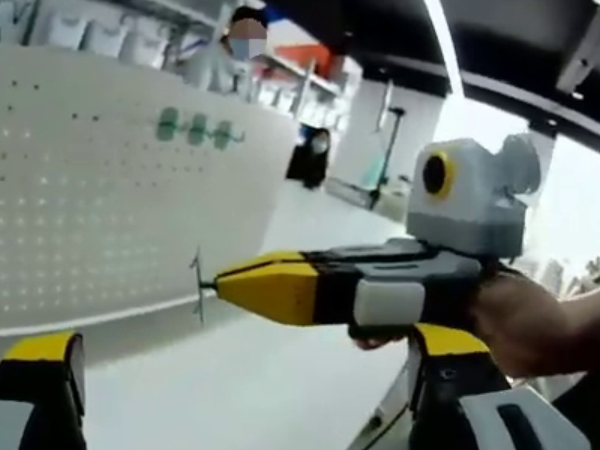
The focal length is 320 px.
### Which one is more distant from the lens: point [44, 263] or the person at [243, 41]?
person at [243, 41]

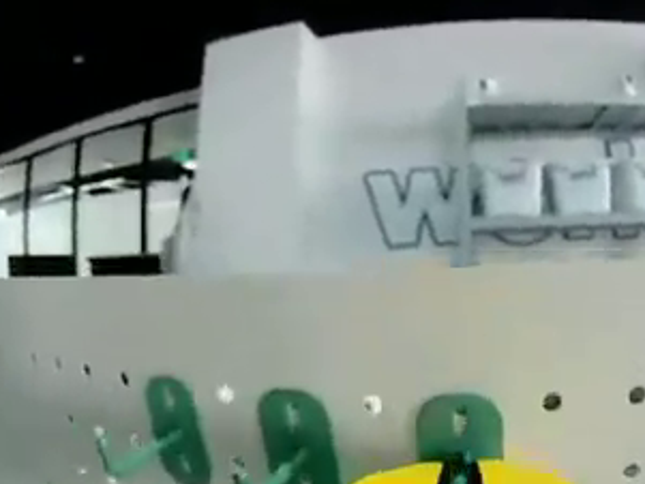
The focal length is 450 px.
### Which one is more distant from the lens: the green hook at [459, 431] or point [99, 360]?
point [99, 360]

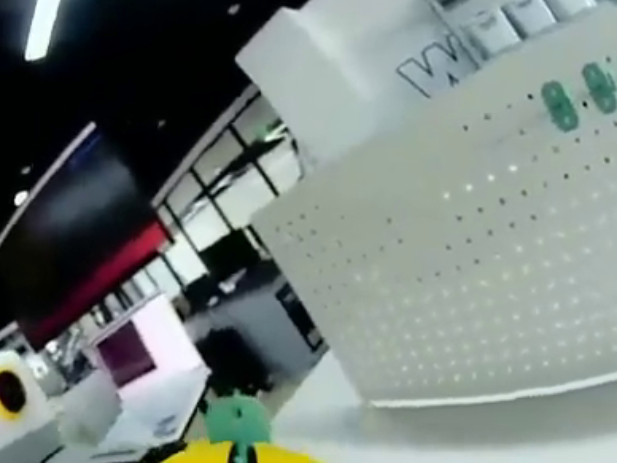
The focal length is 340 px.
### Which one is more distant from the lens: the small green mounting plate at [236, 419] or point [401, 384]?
point [401, 384]

